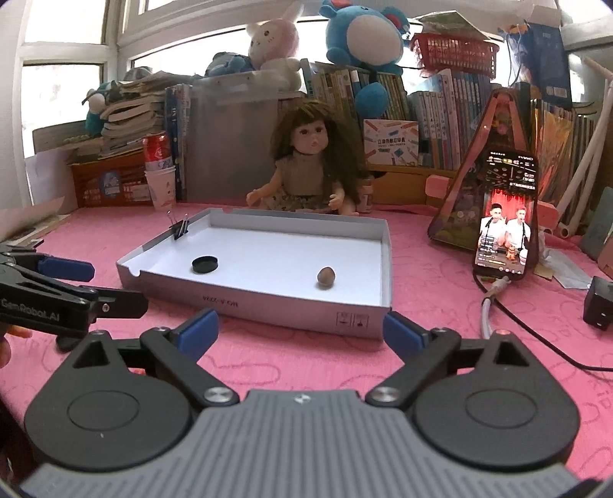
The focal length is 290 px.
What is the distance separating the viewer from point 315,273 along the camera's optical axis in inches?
13.44

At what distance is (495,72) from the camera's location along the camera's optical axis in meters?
0.468

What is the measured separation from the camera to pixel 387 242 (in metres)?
0.357

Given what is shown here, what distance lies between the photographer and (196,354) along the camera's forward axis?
0.339ft

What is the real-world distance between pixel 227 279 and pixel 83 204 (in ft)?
2.495

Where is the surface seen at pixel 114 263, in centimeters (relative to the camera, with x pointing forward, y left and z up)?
(36.0, 28.4, -2.9)

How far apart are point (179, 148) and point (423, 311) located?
0.632 metres

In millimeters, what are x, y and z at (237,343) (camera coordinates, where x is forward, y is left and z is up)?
(231, 57, -86)

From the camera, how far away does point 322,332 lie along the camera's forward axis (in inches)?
9.62

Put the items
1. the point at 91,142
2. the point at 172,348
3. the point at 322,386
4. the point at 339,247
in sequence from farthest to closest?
the point at 91,142, the point at 339,247, the point at 322,386, the point at 172,348

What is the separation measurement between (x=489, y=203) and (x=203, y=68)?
0.818 m

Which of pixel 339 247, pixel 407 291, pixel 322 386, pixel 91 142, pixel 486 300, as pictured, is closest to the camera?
pixel 322 386

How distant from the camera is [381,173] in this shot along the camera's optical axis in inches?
22.56

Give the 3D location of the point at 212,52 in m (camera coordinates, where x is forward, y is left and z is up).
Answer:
(0.725, 0.292, 0.611)

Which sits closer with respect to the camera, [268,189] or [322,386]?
[322,386]

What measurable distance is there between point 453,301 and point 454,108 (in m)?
0.460

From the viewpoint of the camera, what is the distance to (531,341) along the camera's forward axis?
0.663ft

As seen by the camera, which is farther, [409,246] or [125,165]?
[125,165]

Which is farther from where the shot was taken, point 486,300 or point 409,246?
point 409,246

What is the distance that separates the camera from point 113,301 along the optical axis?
0.484 feet

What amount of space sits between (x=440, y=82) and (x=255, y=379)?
632 millimetres

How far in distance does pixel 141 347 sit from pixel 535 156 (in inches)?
16.90

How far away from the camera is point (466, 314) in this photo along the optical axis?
0.841 feet
